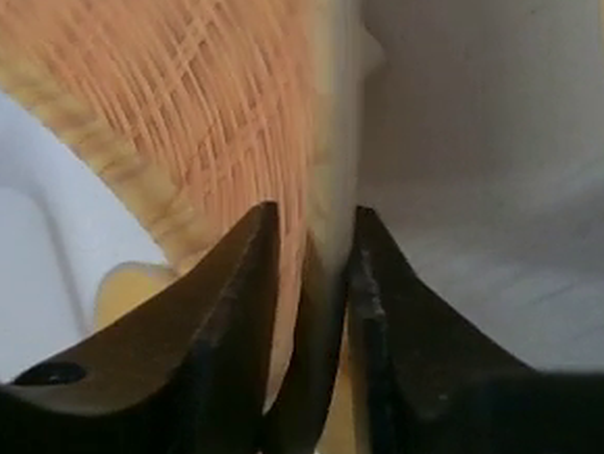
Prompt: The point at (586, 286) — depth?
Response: 6 inches

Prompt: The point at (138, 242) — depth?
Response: 12 inches

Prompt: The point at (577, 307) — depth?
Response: 6 inches

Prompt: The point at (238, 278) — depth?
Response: 4 inches

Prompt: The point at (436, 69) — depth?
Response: 7 inches

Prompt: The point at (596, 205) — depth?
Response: 6 inches

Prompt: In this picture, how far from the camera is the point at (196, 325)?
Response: 4 inches

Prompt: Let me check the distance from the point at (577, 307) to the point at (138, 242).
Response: 7 inches

